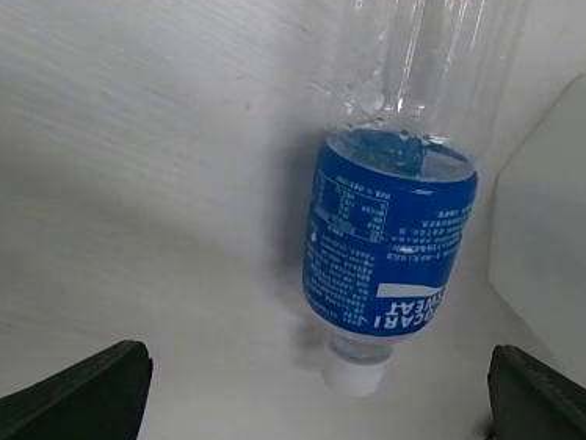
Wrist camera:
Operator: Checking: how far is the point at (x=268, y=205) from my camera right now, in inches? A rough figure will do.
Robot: Close to 11 in.
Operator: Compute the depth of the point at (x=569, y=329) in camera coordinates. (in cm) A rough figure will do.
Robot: Estimated at 28 cm.
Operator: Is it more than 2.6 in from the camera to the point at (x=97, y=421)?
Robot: Yes.
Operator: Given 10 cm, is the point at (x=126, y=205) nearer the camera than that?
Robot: No.
